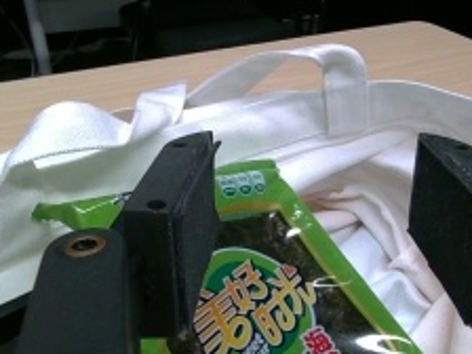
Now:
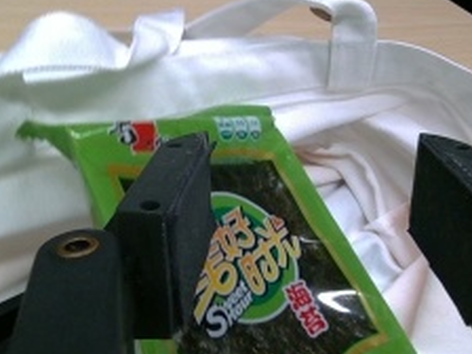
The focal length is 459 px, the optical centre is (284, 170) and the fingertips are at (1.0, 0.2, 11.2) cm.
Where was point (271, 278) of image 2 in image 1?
[287, 327]
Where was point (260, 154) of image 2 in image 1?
[266, 206]
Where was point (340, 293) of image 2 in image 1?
[361, 336]
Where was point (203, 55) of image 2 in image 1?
[204, 121]
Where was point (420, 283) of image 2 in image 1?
[449, 316]
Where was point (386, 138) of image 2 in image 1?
[395, 173]
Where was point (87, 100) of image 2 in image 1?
[96, 177]
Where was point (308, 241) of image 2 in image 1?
[323, 285]
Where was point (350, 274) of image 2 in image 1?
[370, 315]
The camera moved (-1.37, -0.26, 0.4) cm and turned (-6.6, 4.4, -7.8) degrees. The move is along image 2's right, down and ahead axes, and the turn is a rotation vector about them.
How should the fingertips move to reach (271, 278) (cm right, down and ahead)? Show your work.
In image 1: (287, 327)
Lens distortion: small
Corrected for the turn = (287, 327) rotated by (6.6, -4.4, 7.8) degrees = (235, 267)
Disparity in x = 235 − 271 = -36 px
Pixels from centre = 235 − 284 = -49 px
Depth = (focal length × move right − pixels from centre × move ahead) / disparity = (459 × (-1.37) − (-49) × 0.4) / (-36) = (-628.83 − (-19.6)) / (-36) = -609.23 / (-36) = 16.9 cm
Right of the camera = (x − centre x) × depth / focal length = (271 − 284) × 16.9 / 459 = -0.5 cm
Down from the camera = (y − centre y) × depth / focal length = (278 − 170) × 16.9 / 459 = 4.0 cm
Offset = (right, down, depth) − fingertips = (-0.5, 4.0, 16.9) − (1.0, 0.2, 11.2) = (-1.5, 3.8, 5.7) cm
Would the fingertips close on that exact spot? no
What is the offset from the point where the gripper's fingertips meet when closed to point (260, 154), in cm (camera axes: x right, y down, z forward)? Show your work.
In image 1: (266, 206)
Lens distortion: small
Corrected for the turn = (266, 206) rotated by (6.6, -4.4, 7.8) degrees = (230, 148)
Disparity in x = 230 − 260 = -30 px
Pixels from centre = 230 − 284 = -54 px
Depth = (focal length × move right − pixels from centre × move ahead) / disparity = (459 × (-1.37) − (-54) × 0.4) / (-30) = (-628.83 − (-21.6)) / (-30) = -607.23 / (-30) = 20.2 cm
Right of the camera = (x − centre x) × depth / focal length = (260 − 284) × 20.2 / 459 = -1.1 cm
Down from the camera = (y − centre y) × depth / focal length = (154 − 170) × 20.2 / 459 = -0.7 cm
Offset = (right, down, depth) − fingertips = (-1.1, -0.7, 20.2) − (1.0, 0.2, 11.2) = (-2.1, -0.9, 9.0) cm
Would the fingertips close on that exact spot? no
